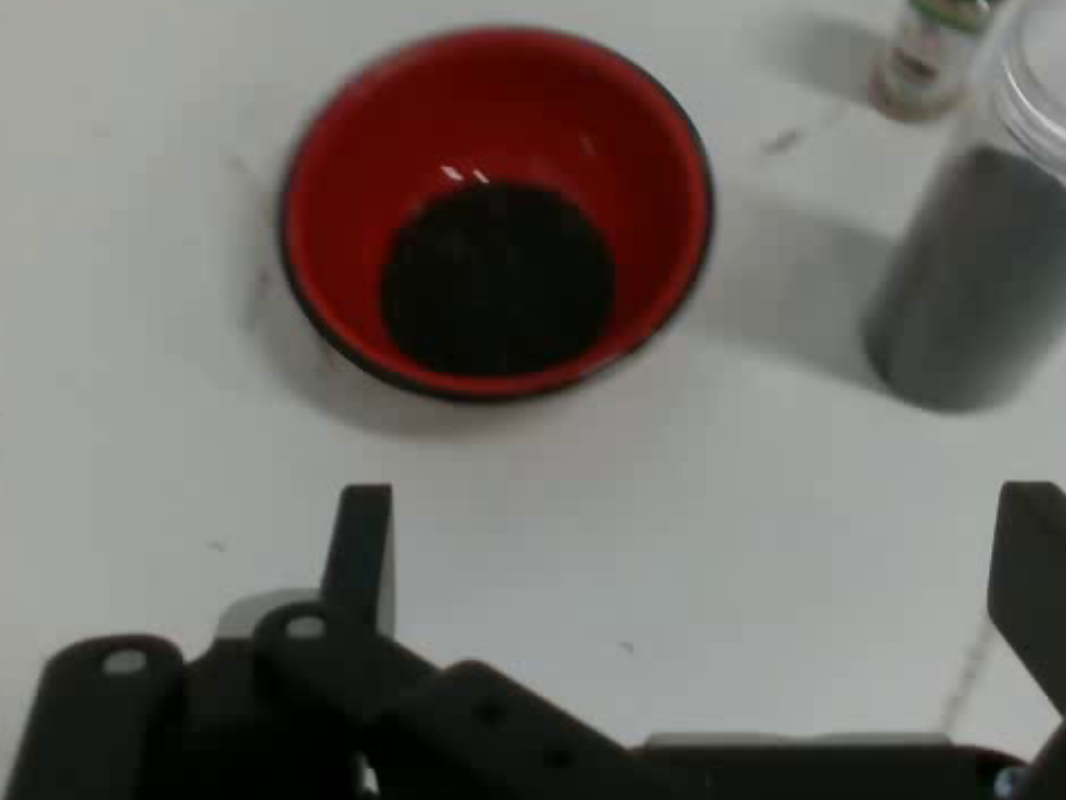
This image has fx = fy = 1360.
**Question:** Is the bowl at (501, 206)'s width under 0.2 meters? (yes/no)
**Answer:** yes

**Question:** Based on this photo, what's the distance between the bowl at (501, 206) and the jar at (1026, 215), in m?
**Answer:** around 0.210 meters

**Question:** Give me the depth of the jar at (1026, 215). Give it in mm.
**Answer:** around 381 millimeters

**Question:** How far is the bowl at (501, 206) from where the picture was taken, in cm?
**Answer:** around 53.4 centimeters

